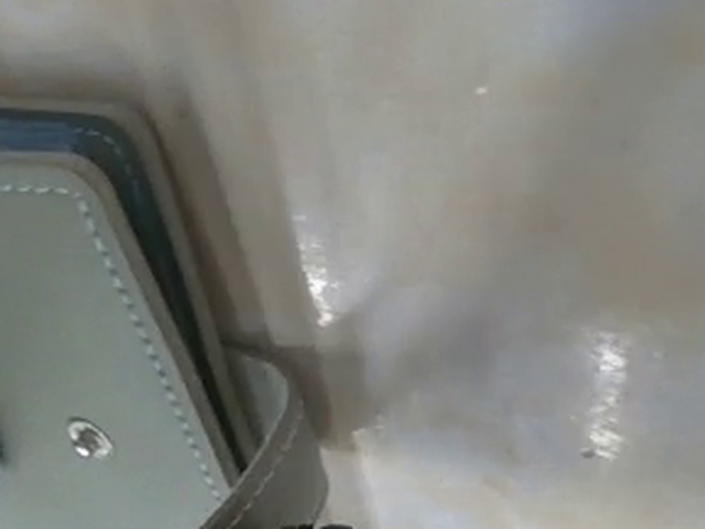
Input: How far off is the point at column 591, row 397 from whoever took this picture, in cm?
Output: 13.7 centimeters
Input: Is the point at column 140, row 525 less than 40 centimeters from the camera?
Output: Yes
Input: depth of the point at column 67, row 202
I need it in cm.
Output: 13.6 centimeters
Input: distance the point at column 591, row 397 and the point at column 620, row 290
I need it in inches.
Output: 0.7 inches
